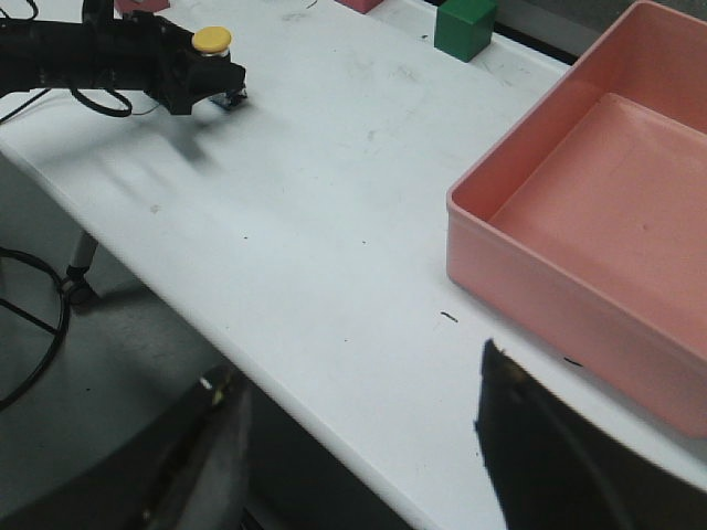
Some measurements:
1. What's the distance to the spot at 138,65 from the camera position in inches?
19.8 in
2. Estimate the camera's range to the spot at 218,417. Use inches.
3.7 in
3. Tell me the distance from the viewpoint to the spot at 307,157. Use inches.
21.5 in
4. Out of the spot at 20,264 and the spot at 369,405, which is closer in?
The spot at 369,405
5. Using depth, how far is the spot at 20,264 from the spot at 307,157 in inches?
45.5 in
